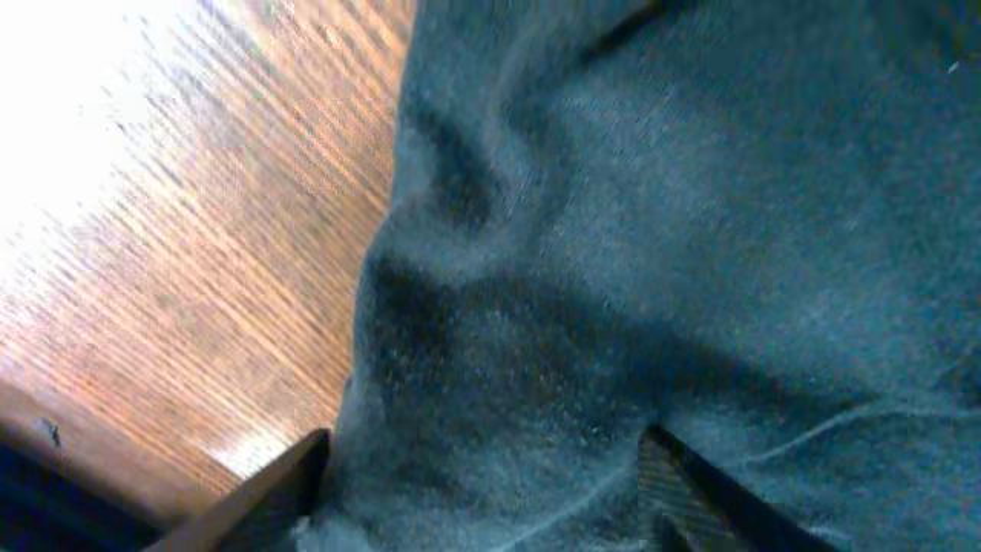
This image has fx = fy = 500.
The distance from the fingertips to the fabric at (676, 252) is five centimetres.
